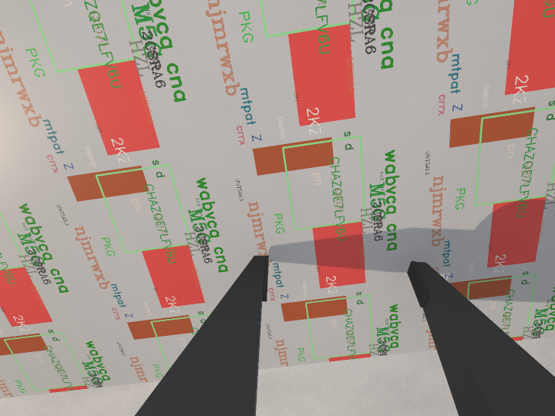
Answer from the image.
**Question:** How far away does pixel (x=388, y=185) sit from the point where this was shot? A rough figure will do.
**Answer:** ~12 centimetres

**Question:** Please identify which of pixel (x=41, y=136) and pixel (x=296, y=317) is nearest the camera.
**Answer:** Pixel (x=41, y=136)

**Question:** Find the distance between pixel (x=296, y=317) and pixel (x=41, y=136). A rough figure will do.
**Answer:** ~11 centimetres

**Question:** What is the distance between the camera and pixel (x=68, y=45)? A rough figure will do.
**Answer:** ~10 centimetres

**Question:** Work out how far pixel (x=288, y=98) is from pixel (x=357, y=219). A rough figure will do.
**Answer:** ~5 centimetres

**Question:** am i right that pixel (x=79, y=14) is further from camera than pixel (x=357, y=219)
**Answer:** No

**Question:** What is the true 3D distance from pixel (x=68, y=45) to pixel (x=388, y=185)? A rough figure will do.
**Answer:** ~11 centimetres

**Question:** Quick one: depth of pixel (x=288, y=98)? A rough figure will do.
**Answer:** ~11 centimetres

